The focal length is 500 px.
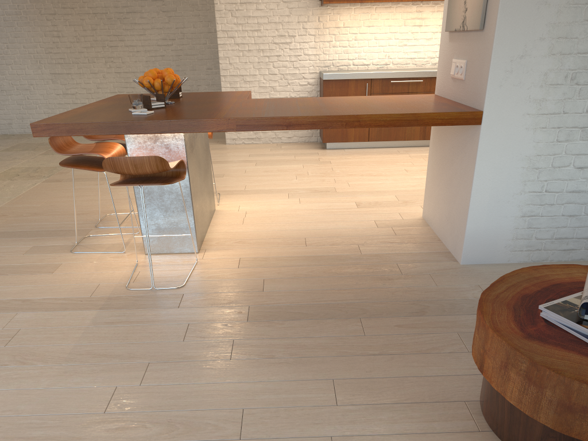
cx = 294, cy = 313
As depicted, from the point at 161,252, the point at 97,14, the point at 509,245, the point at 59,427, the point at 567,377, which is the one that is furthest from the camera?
the point at 97,14

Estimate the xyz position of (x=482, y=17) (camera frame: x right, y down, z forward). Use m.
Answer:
(1.01, -1.59, 2.69)

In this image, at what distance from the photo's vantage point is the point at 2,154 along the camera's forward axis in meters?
6.84

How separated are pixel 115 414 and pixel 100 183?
13.1 feet

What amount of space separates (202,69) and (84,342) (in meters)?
6.90

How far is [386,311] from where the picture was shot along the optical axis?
8.80 ft

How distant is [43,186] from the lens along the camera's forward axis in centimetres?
522

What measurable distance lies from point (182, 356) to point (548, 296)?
1561 millimetres

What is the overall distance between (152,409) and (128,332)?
26.7 inches

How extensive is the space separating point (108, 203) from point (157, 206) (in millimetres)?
1561

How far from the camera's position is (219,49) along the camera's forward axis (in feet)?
21.4

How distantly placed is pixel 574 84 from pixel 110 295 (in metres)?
2.84

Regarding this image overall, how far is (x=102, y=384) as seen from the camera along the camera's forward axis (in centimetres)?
216

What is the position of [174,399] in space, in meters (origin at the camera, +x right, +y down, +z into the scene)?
(-0.49, 0.35, 2.06)

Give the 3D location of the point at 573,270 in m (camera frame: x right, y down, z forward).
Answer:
(1.12, -0.17, 2.01)

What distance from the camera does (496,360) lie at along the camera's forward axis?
1.63m

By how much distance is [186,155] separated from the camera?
3.16m

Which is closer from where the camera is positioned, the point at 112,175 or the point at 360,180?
the point at 360,180

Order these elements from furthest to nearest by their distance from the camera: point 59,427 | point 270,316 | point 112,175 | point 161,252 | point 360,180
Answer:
point 112,175
point 360,180
point 161,252
point 270,316
point 59,427

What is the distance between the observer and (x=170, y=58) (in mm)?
7955

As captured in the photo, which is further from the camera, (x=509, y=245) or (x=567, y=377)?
(x=509, y=245)

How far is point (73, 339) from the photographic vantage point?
2502 mm
